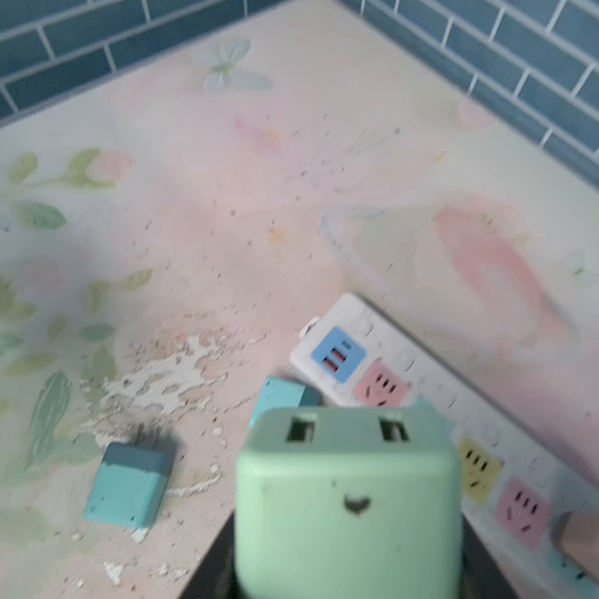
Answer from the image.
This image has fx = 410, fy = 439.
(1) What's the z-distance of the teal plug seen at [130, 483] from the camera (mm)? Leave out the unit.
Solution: 276
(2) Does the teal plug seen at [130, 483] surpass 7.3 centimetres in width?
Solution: No
